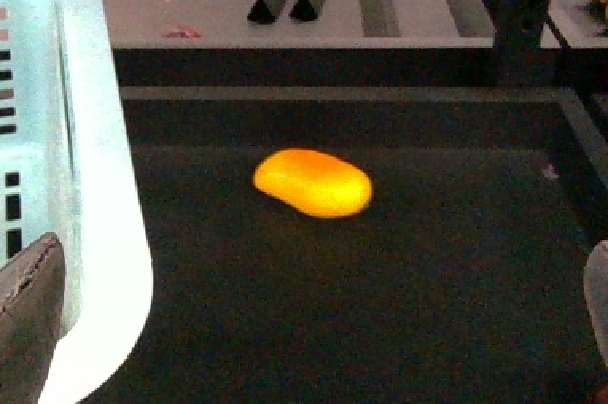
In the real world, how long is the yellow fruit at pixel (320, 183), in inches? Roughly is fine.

I'd put the yellow fruit at pixel (320, 183) at 4 in.

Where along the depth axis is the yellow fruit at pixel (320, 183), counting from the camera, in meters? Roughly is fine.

Estimated at 0.64 m.

